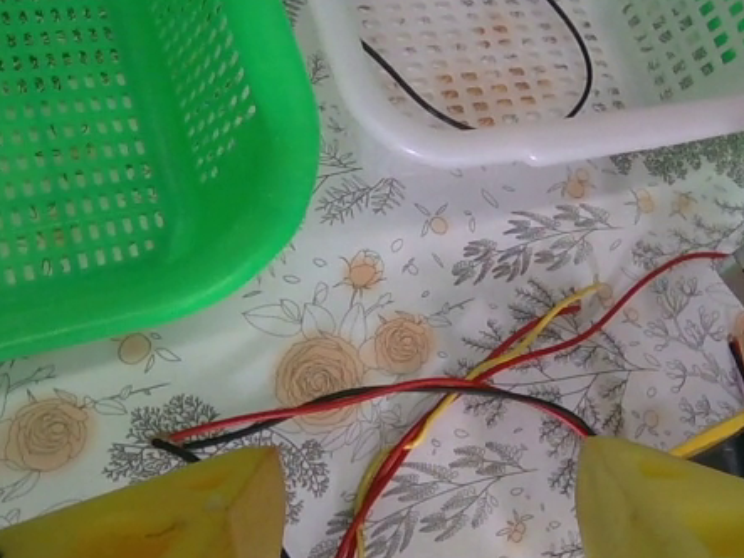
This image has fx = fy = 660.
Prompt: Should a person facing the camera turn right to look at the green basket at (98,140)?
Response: yes

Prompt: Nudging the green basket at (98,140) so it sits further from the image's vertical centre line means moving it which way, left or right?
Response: left

